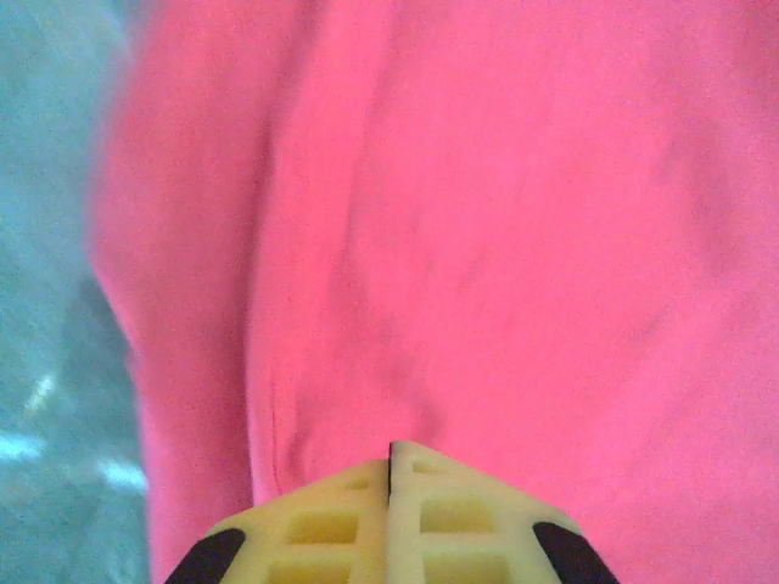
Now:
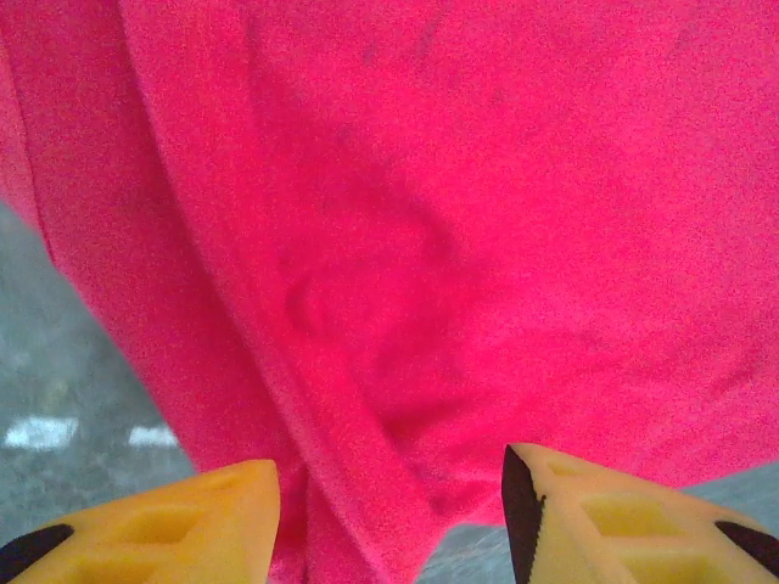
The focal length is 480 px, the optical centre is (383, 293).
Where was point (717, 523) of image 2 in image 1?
on the gripper
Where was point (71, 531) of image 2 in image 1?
on the gripper
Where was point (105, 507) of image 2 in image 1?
on the gripper
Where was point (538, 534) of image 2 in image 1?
on the gripper
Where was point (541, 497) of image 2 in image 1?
on the gripper
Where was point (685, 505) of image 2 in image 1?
on the gripper
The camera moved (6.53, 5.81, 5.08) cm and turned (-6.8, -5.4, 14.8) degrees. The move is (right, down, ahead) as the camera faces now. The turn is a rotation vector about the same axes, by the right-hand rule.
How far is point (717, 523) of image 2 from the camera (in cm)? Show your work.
Same point in image 1: it moves with the camera, so can't triangulate
Estimated depth: about 6.2 cm
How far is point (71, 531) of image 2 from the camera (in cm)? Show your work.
Same point in image 1: it moves with the camera, so can't triangulate
Estimated depth: about 6.5 cm
